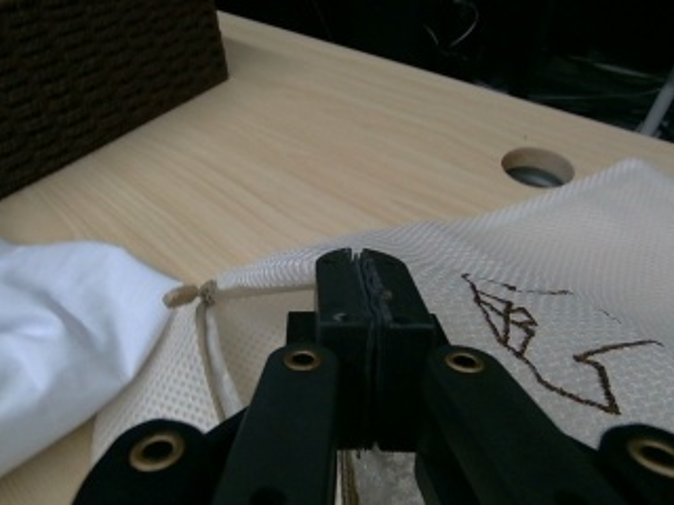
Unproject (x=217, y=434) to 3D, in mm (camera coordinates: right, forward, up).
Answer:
(-17, 63, -25)

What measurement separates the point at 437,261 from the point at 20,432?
203 mm

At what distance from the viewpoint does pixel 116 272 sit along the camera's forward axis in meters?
0.222

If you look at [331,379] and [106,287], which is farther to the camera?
[106,287]

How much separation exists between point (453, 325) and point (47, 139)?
1.090ft

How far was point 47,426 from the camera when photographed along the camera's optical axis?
0.182 m

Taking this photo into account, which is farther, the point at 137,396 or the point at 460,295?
the point at 460,295

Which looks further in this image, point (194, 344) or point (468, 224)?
point (468, 224)

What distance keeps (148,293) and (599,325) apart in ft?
0.690

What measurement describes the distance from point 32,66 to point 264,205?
195mm

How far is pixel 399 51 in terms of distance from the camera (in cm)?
142.5

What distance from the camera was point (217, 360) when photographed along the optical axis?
20.3 cm

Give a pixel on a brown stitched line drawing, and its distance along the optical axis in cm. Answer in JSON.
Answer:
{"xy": [540, 337], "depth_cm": 20.8}

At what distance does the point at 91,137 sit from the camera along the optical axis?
1.217ft

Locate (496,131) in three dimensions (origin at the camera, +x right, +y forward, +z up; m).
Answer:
(0.126, 0.371, 0.096)

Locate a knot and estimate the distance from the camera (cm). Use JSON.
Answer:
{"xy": [190, 295], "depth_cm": 21.2}

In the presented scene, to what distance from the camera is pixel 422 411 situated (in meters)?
0.077

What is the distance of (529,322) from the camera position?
21.4 centimetres

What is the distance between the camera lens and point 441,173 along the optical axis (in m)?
0.338
